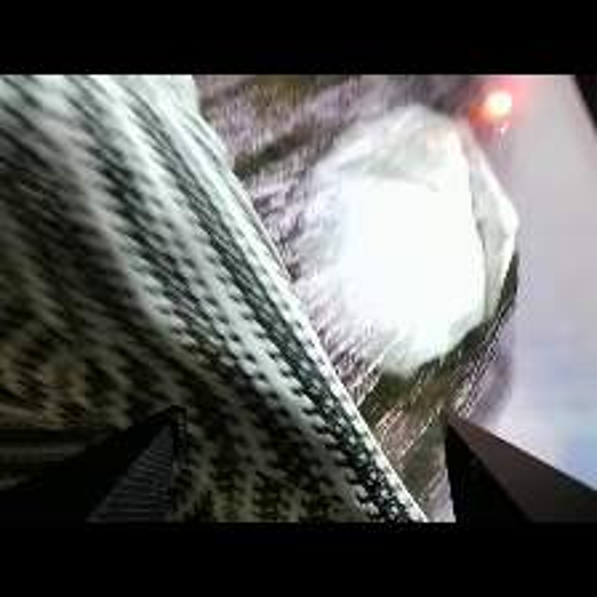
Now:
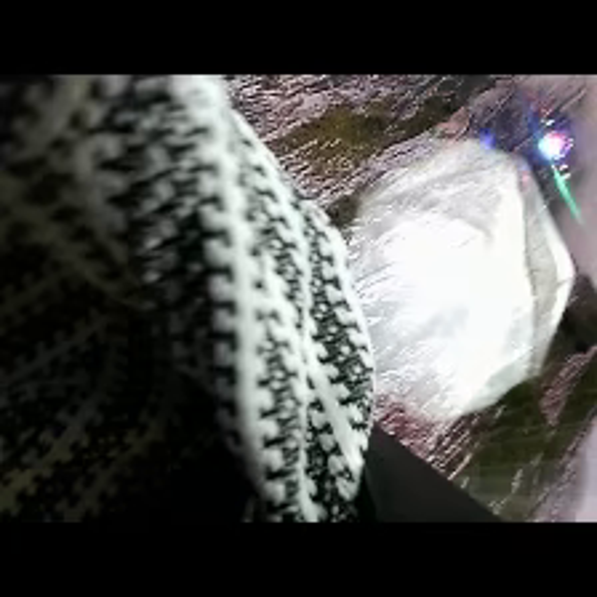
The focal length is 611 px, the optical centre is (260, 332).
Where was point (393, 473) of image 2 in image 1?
on the gripper
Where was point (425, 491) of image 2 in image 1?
on the gripper
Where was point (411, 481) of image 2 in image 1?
on the gripper
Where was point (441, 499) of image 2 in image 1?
on the gripper
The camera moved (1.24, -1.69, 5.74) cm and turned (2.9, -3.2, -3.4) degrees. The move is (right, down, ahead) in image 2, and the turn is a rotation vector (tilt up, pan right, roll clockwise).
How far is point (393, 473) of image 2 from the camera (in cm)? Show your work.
Match in image 1: it moves with the camera, so can't triangulate
Estimated depth ≈ 12.3 cm
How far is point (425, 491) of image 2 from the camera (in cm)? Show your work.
Match in image 1: it moves with the camera, so can't triangulate
Estimated depth ≈ 11.7 cm
